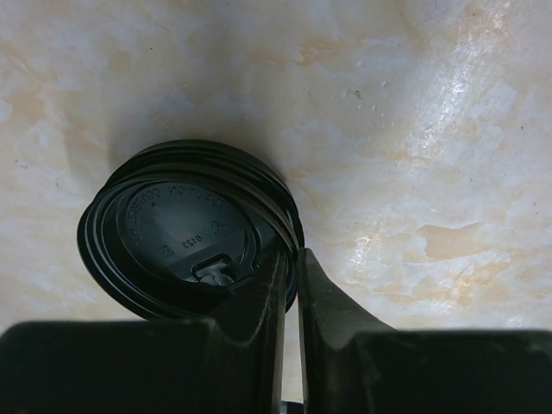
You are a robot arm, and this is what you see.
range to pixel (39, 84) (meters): 0.15
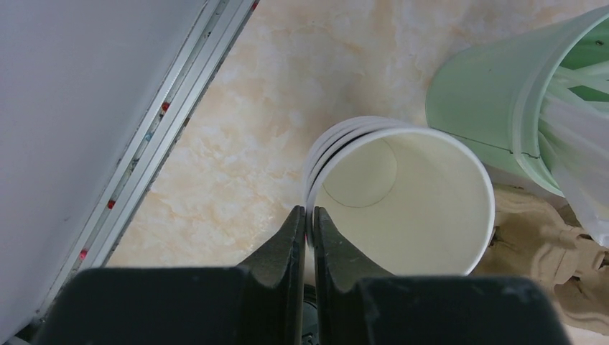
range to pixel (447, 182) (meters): 0.17
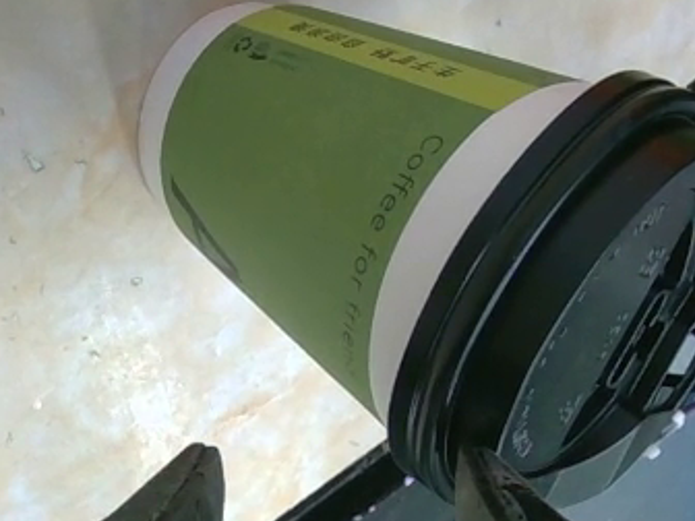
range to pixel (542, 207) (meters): 0.14
